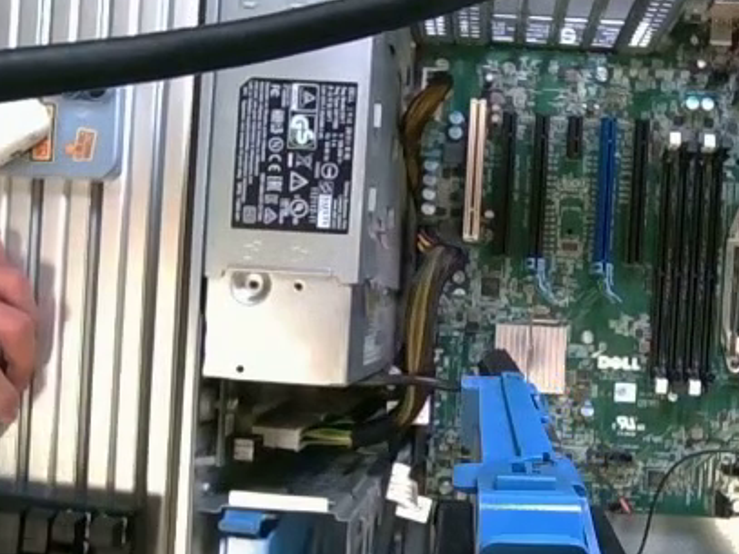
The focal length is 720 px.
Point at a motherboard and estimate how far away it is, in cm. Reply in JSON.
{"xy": [692, 226], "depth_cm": 44.4}
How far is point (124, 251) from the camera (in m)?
0.478
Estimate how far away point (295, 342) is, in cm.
30.4
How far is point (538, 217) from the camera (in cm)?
44.0
